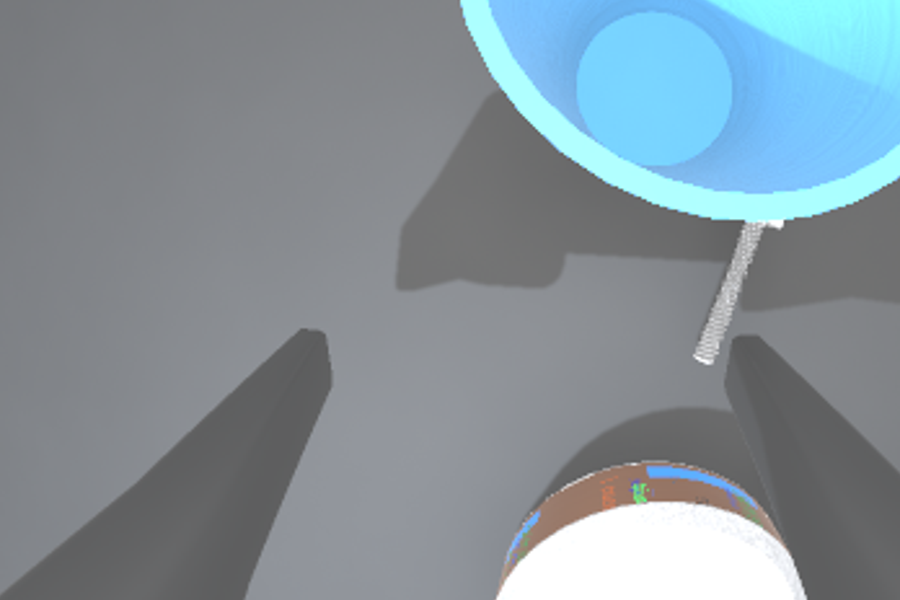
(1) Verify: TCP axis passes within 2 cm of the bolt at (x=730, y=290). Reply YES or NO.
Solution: NO
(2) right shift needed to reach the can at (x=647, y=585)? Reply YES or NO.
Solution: YES
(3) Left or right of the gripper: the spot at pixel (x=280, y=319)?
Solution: left
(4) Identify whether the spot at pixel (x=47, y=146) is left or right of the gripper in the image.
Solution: left
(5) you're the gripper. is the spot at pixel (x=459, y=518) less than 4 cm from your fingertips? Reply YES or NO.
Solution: NO
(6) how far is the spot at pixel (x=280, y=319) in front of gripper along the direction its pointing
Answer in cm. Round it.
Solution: 4 cm
